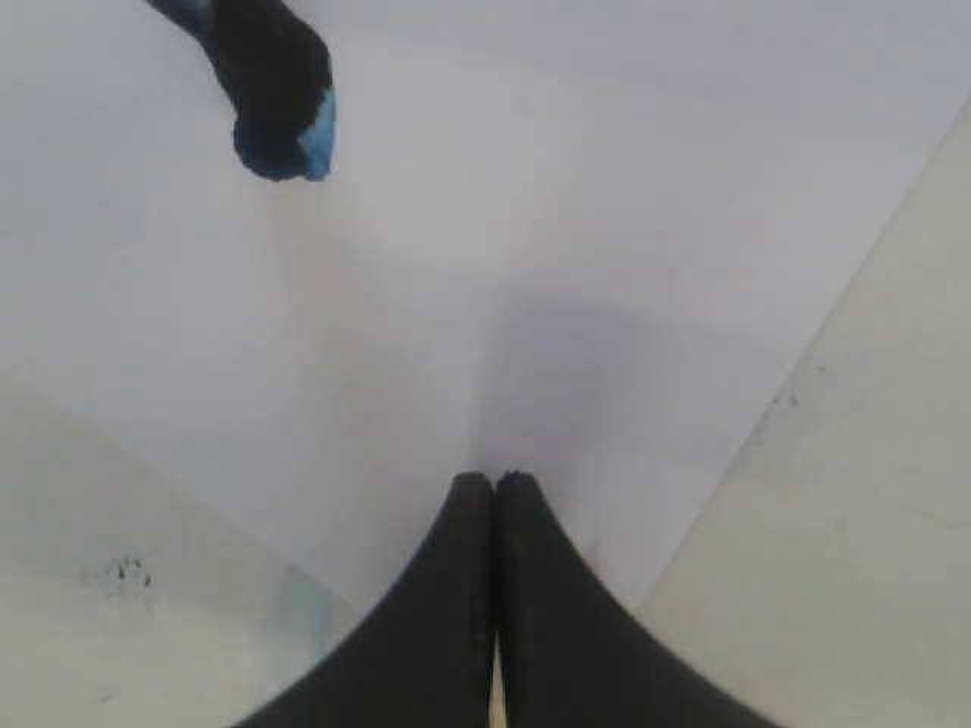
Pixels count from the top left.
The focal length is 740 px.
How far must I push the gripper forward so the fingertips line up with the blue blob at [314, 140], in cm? Still 3.6 cm.
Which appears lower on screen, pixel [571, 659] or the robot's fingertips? Pixel [571, 659] is lower in the photo.
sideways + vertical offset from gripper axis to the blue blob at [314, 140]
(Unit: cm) Move 3.2 cm to the left and 5.7 cm up.
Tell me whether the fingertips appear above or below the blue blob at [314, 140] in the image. In the image, the fingertips are below the blue blob at [314, 140].
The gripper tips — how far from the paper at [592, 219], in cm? approx 5.8 cm
